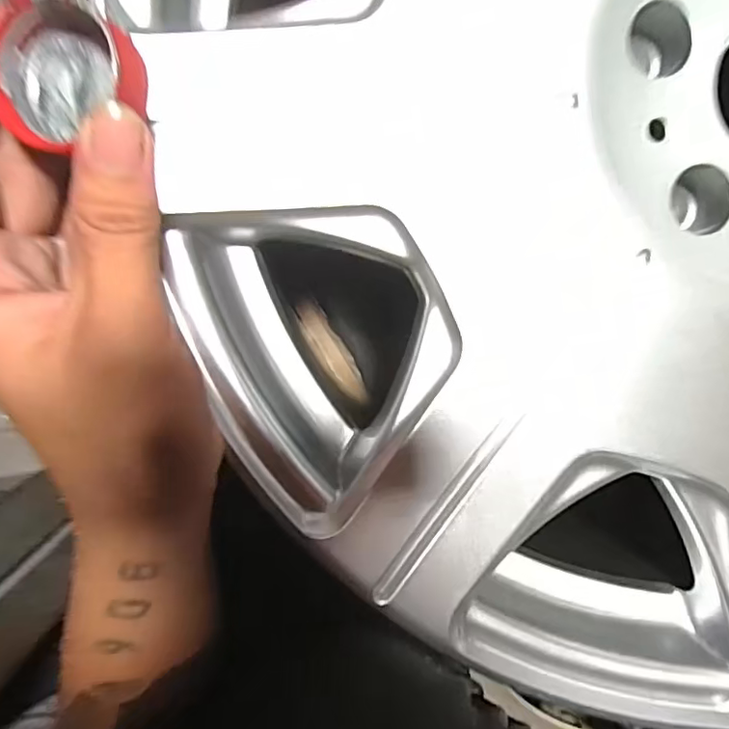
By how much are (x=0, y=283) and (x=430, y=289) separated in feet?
0.488

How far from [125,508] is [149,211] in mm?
88

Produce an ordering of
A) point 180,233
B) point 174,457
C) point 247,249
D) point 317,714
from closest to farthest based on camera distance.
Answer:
point 174,457 < point 180,233 < point 247,249 < point 317,714

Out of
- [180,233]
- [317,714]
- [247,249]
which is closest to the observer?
[180,233]

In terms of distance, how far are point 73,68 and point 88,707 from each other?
0.699 feet

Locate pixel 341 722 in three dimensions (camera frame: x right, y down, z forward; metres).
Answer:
(-0.012, 0.181, 0.291)

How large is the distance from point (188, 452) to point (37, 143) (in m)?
0.100

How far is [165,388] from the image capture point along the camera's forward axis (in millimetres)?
165

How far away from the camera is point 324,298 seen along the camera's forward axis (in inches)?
17.50

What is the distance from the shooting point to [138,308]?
160 millimetres

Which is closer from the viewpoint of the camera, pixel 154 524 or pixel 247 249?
pixel 154 524

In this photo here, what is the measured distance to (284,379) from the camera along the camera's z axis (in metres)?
0.251

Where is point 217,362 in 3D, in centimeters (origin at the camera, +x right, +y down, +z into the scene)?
(-5.8, -0.1, 22.5)

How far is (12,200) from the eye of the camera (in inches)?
6.83

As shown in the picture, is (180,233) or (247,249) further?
(247,249)

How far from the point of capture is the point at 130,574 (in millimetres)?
186

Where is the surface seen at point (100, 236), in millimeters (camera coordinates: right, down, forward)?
(-71, -35, 152)

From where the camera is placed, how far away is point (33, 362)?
6.12 inches

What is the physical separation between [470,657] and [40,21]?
0.873 ft

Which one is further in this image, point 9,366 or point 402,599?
point 402,599

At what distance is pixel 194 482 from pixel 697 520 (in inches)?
8.39

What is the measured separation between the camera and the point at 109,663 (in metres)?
0.199

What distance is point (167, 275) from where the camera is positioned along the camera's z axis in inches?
8.54
